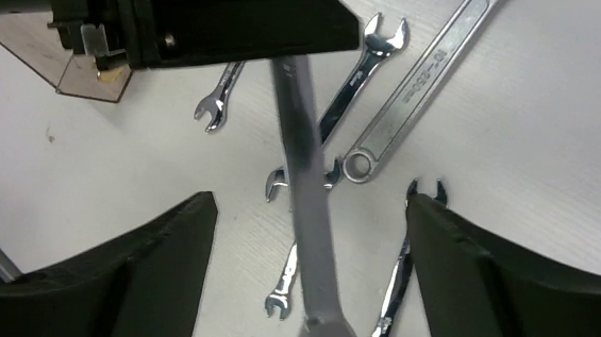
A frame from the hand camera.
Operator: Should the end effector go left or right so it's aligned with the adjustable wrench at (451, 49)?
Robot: Right.
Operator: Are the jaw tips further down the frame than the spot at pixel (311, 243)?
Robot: No.
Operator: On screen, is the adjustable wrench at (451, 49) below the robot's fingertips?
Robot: No.
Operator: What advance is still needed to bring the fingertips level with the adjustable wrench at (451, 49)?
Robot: ~15.9cm.
